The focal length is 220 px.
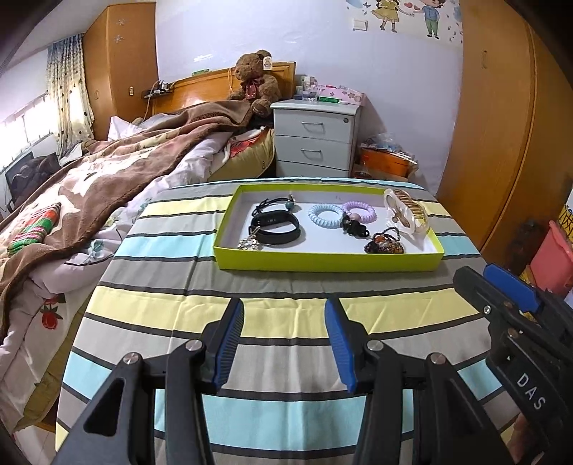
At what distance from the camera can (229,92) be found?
1.30m

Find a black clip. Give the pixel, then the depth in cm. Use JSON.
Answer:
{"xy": [353, 229], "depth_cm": 28.0}

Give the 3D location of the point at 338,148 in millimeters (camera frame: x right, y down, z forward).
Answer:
(256, -454, 931)

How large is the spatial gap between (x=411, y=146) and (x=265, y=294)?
1412 mm

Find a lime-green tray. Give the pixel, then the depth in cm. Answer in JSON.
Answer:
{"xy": [322, 263], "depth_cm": 23.1}

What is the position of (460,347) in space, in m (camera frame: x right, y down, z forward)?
(0.187, 0.107, 0.158)

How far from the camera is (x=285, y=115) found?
90.8 centimetres

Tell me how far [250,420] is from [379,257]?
0.20 m

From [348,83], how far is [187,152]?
1.06 meters

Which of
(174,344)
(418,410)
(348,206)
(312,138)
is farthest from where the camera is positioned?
(312,138)

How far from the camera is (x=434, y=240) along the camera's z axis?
0.24 meters

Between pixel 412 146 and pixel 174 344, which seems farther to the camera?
pixel 412 146

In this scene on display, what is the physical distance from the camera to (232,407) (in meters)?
0.14

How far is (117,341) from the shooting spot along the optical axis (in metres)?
0.17

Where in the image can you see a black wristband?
(276,229)

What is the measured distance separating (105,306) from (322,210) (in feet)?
1.10

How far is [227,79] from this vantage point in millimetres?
1232

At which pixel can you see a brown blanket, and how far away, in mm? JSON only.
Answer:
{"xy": [107, 179], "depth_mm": 564}

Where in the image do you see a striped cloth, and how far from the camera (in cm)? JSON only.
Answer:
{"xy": [279, 311], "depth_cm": 20.9}

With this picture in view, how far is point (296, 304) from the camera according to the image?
214 mm

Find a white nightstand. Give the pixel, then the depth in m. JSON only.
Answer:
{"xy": [315, 140], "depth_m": 0.942}

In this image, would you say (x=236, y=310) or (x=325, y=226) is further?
(x=325, y=226)

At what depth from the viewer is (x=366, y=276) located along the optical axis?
0.24 metres
